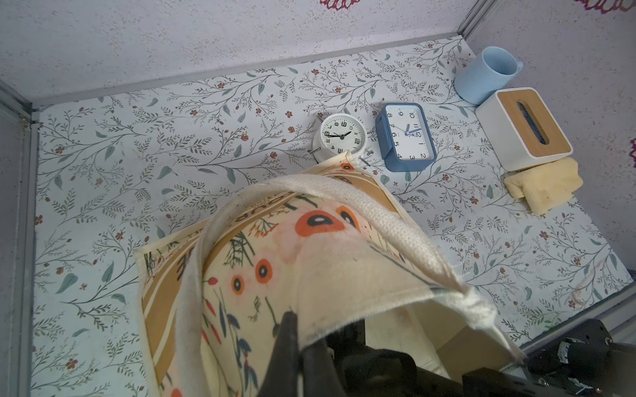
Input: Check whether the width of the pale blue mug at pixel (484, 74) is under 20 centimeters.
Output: Yep
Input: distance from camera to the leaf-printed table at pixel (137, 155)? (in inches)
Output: 17.2 inches
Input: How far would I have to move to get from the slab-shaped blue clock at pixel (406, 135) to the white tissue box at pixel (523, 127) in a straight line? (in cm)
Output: 28.3 centimeters
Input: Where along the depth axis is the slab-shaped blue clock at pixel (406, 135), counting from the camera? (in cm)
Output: 48.4 centimeters
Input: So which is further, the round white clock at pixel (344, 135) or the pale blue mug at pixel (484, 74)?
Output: The pale blue mug
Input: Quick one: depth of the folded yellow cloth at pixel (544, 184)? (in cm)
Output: 49.7 centimeters
